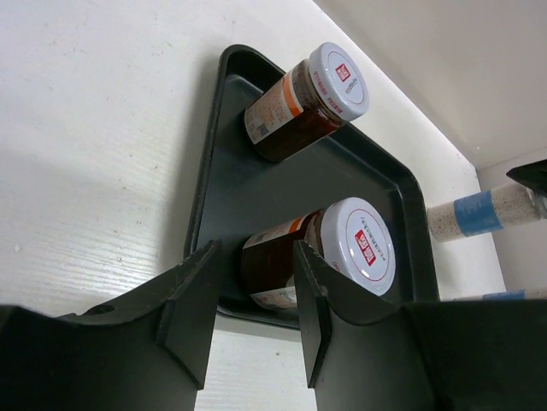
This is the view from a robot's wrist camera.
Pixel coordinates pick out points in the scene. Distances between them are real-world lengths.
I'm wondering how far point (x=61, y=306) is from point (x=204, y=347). 9.7 centimetres
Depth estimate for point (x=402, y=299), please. 39.5 centimetres
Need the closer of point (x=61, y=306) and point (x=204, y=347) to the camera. Point (x=204, y=347)
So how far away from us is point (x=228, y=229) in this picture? 25.6 centimetres
